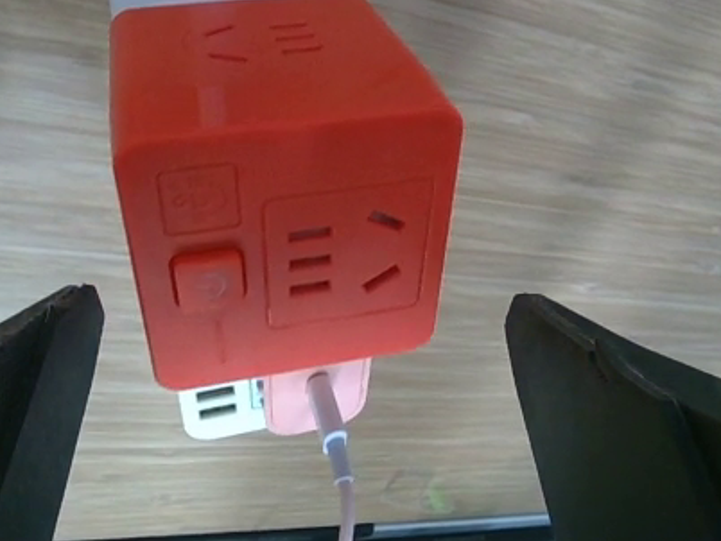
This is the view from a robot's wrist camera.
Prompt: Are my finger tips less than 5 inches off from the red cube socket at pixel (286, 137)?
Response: yes

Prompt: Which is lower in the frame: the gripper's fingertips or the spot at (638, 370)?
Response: the spot at (638, 370)

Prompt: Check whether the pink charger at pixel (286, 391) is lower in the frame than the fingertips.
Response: yes

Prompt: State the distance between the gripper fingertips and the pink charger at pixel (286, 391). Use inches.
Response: about 1.3 inches

